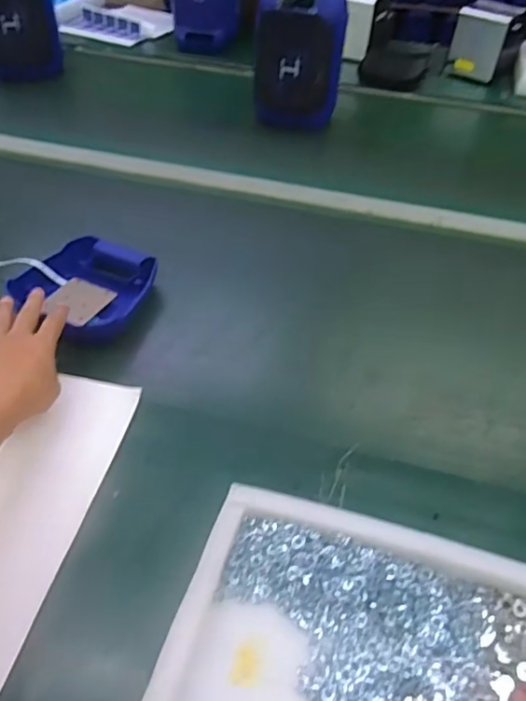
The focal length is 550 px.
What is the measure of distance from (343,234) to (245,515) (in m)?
0.559

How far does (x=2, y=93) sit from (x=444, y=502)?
129.4 centimetres

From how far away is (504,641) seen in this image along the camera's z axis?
0.458 meters

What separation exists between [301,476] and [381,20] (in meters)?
1.267

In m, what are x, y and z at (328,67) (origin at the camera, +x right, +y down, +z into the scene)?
(0.127, -0.548, 1.079)

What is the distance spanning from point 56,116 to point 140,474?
1040mm

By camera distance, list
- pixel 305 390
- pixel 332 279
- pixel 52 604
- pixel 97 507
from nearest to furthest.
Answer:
1. pixel 52 604
2. pixel 97 507
3. pixel 305 390
4. pixel 332 279

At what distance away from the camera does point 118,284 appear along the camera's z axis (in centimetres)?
77.0

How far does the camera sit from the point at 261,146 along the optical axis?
4.450 ft

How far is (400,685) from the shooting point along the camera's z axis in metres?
0.436

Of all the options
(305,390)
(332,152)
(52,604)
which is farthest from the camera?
(332,152)

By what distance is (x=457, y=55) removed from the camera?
4.483ft

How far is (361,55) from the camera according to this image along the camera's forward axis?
1.389 meters

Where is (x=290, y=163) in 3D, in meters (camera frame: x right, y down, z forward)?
(0.067, -0.460, 1.366)

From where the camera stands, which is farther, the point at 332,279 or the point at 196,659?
the point at 332,279

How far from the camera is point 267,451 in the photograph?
23.86 inches

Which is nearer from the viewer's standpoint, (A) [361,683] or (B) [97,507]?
(A) [361,683]

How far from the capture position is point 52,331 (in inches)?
24.27

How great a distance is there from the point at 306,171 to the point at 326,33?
0.374 m

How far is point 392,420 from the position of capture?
2.102ft

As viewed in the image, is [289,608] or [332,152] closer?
[289,608]

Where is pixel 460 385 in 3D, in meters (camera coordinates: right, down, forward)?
(0.248, 0.044, 0.702)

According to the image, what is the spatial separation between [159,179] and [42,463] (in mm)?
661
